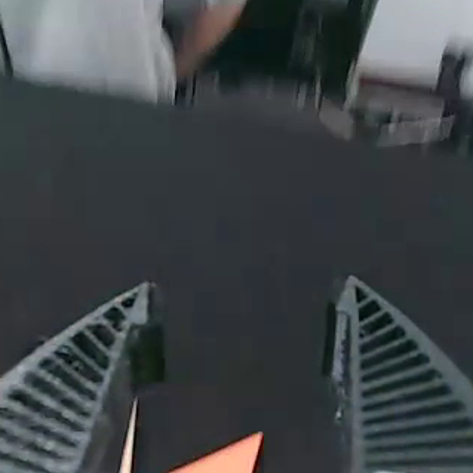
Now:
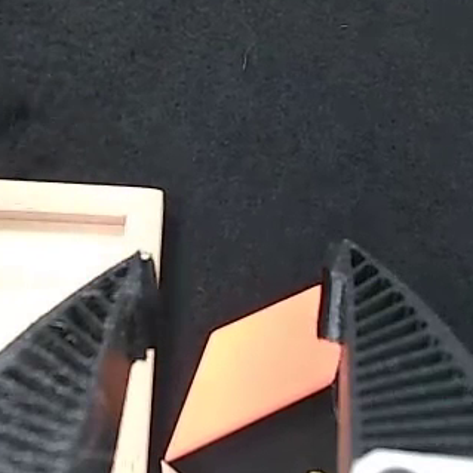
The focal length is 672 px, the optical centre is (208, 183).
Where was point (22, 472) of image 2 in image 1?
on the gripper
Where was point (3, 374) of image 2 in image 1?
on the gripper
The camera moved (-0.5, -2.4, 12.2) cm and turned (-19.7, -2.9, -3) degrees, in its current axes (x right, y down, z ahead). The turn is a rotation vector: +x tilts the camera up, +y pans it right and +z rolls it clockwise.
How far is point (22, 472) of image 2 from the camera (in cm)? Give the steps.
Match in image 1: it moves with the camera, so can't triangulate
Estimated depth ≈ 8.1 cm
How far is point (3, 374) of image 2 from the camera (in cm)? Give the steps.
Match in image 1: it moves with the camera, so can't triangulate
Estimated depth ≈ 9.7 cm
